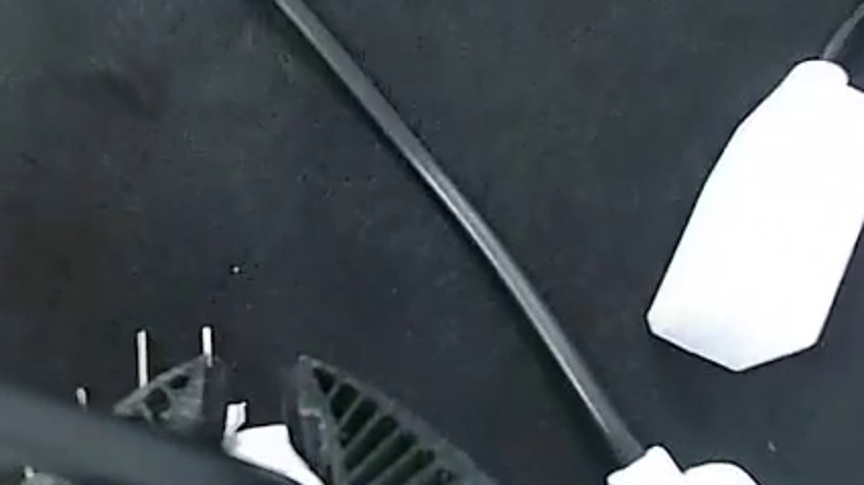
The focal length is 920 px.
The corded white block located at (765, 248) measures 3 cm across.
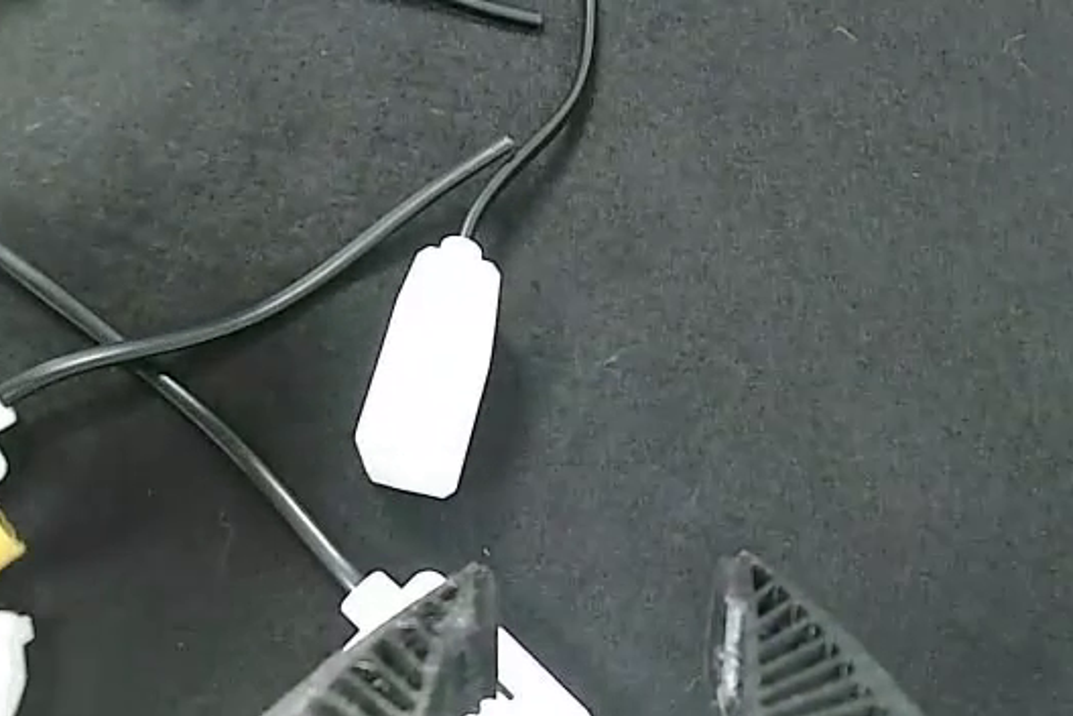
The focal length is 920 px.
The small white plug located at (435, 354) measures 2 cm across.
